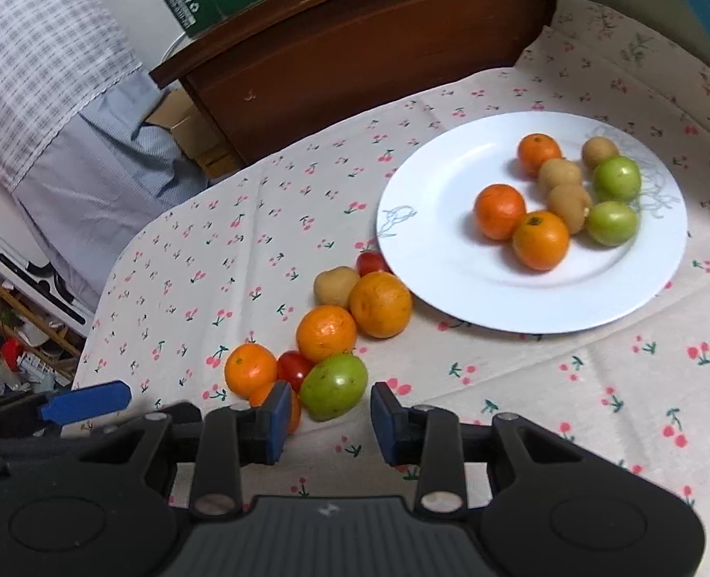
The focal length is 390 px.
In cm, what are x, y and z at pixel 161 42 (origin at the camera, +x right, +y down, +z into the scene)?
(-42.7, -57.0, 66.8)

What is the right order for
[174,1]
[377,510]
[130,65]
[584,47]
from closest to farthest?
[377,510], [584,47], [174,1], [130,65]

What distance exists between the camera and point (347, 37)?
0.35 metres

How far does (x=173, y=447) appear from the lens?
0.08 m

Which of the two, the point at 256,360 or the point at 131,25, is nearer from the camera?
the point at 256,360

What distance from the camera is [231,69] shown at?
0.38m

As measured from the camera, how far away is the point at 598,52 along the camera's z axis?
0.789 ft

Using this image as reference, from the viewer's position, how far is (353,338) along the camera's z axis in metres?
0.20

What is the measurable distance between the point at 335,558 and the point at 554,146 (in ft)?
0.84

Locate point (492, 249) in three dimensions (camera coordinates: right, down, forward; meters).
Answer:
(0.080, -0.023, 0.215)

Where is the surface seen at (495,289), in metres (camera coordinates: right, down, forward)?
(0.073, 0.000, 0.191)

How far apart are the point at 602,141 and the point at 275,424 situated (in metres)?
0.25

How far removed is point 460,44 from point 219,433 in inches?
16.87

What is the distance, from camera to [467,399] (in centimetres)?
16.8

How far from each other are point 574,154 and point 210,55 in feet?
1.23

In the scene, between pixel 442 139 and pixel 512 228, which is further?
pixel 442 139

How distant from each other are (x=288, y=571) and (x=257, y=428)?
6.0cm

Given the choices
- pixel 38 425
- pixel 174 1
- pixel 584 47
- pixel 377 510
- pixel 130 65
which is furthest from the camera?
pixel 130 65

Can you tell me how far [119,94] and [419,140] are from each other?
1.813 feet

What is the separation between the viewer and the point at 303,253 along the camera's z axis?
28.5 cm

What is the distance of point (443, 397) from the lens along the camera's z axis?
174mm

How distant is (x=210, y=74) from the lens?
0.38 metres

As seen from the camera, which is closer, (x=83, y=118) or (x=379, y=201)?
(x=379, y=201)
